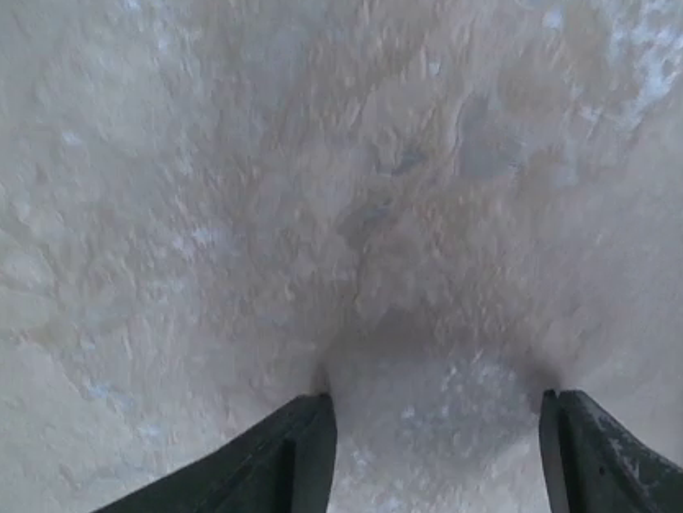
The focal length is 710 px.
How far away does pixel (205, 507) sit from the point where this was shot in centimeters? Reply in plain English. Roughly 8.8 cm.
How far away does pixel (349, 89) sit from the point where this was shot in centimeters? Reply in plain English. Roughly 12.5 cm.
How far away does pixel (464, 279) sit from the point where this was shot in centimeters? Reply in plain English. Roughly 13.7 cm.
